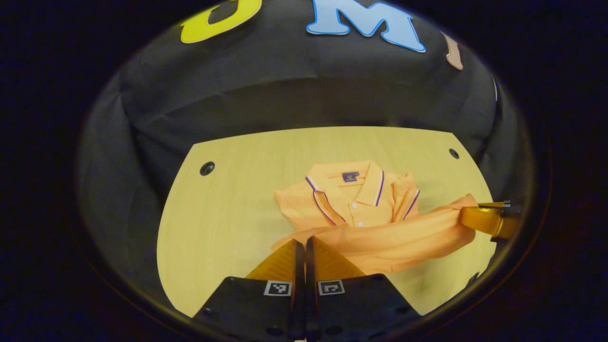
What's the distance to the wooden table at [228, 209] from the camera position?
Roughly 32.9 centimeters from the viewpoint.

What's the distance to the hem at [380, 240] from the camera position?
Roughly 14.8 centimeters from the viewpoint.

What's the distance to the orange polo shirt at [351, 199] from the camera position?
Roughly 31.2 centimeters from the viewpoint.

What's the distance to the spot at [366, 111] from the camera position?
Roughly 43.9 centimeters from the viewpoint.

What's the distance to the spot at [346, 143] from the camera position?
Roughly 43.8 centimeters from the viewpoint.

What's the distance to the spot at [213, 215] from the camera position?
Roughly 31.9 centimeters from the viewpoint.

